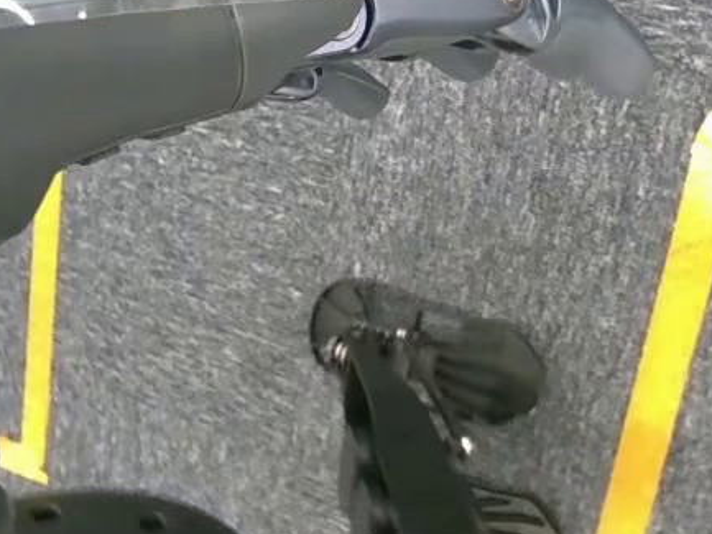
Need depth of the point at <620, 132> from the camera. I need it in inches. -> 7.8 inches.
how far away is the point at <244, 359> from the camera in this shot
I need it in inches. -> 10.7 inches.
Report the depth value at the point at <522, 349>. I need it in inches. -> 8.7 inches.
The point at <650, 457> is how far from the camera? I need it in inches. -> 8.3 inches.
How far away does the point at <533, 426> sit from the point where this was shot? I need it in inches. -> 8.9 inches.
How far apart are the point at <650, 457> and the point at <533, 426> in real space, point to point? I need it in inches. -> 1.5 inches.
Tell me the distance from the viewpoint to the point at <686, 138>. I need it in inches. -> 7.5 inches.
